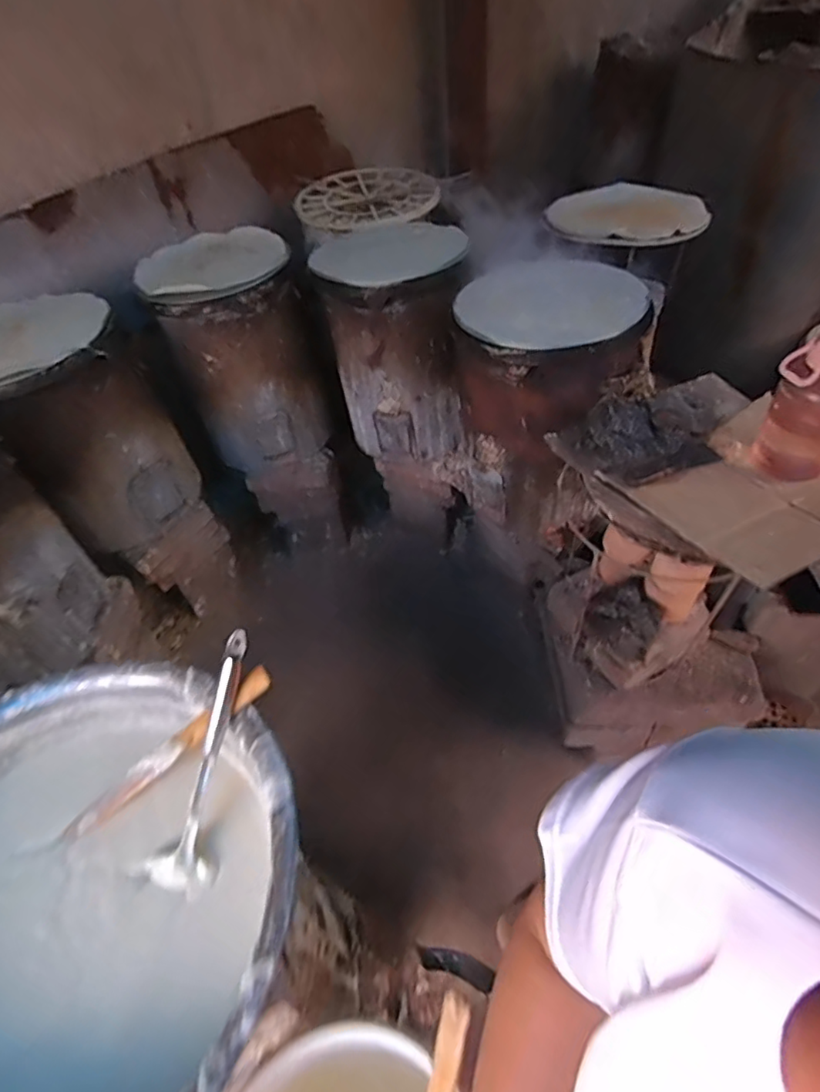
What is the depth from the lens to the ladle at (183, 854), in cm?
68.4
